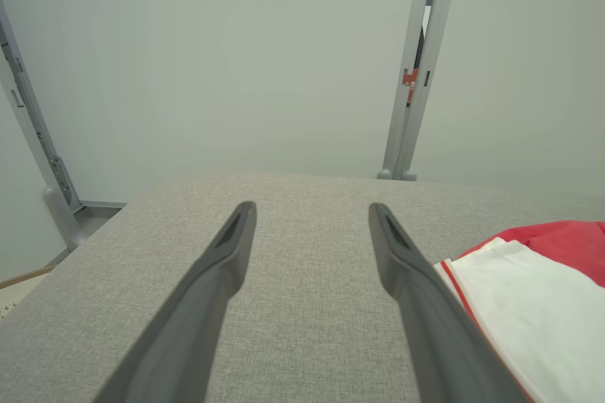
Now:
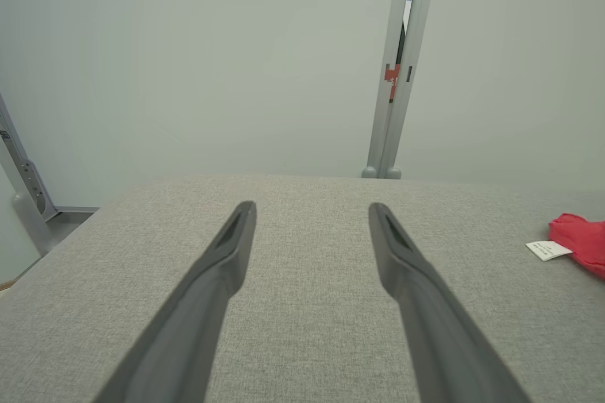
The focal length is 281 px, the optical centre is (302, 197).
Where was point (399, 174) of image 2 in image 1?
[415, 177]
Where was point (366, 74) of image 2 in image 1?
[384, 78]
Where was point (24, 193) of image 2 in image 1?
[55, 186]
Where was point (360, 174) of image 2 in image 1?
[376, 176]
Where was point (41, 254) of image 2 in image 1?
[68, 244]
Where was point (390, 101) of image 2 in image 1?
[407, 105]
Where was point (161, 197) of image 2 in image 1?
[188, 192]
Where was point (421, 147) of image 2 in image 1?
[437, 151]
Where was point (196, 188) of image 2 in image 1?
[221, 185]
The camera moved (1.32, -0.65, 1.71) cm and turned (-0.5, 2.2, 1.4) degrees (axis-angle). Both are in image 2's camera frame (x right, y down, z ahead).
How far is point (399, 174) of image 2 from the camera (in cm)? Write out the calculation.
In image 1: (415, 177)
Lens distortion: small
Corrected for the turn = (415, 177) rotated by (0.5, -2.2, -1.4) degrees = (402, 172)
Shift in x = 402 - 399 = 3 px, too small to triangulate
Depth: about 77.9 cm
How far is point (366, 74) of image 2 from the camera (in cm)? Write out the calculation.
In image 1: (384, 78)
Lens distortion: small
Corrected for the turn = (384, 78) rotated by (0.5, -2.2, -1.4) degrees = (370, 75)
Shift in x = 370 - 366 = 4 px, too small to triangulate
Depth: about 65.1 cm
